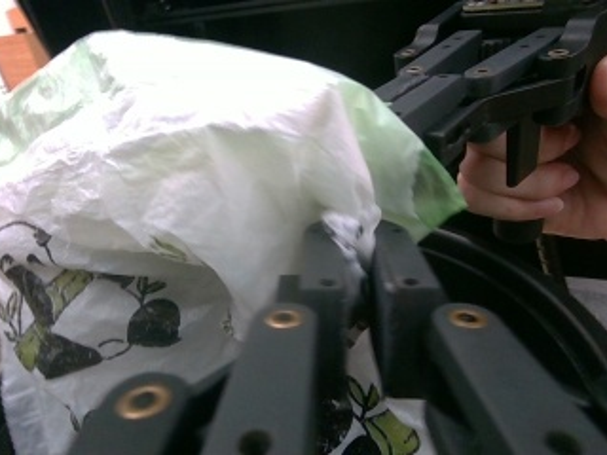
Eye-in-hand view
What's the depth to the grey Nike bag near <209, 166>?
I don't see any grey Nike bag in this image.
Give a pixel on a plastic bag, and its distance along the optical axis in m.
<167, 188>, 0.089 m
